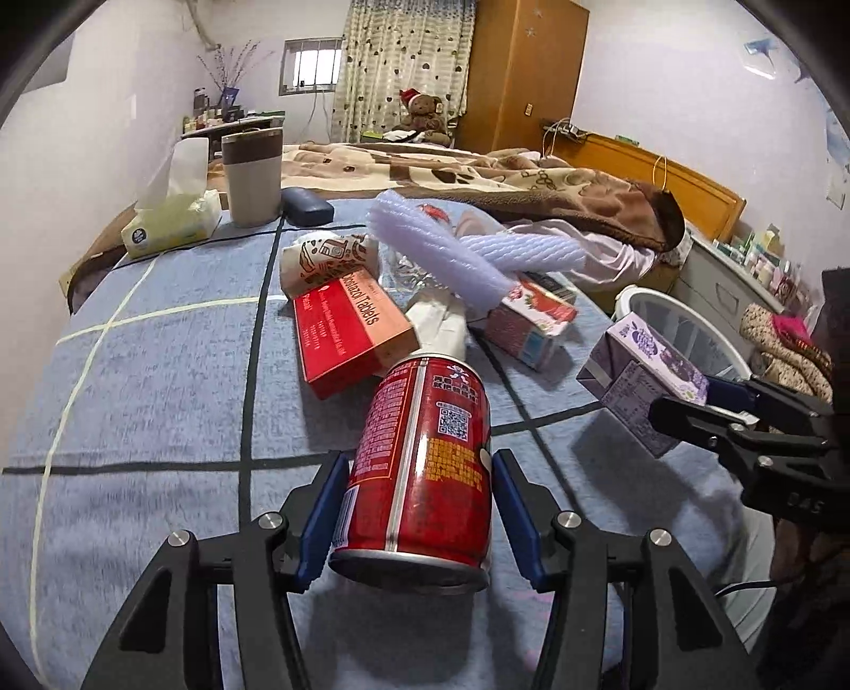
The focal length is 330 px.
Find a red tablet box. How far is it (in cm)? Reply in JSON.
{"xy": [346, 329], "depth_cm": 17.4}
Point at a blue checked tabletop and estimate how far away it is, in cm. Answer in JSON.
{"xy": [159, 382], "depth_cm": 17.0}
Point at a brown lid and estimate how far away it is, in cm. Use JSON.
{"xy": [253, 148], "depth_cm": 30.0}
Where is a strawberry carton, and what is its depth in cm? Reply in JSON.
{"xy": [531, 318], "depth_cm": 22.0}
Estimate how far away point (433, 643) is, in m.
0.098
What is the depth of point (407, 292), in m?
0.277
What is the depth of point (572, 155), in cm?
158.0
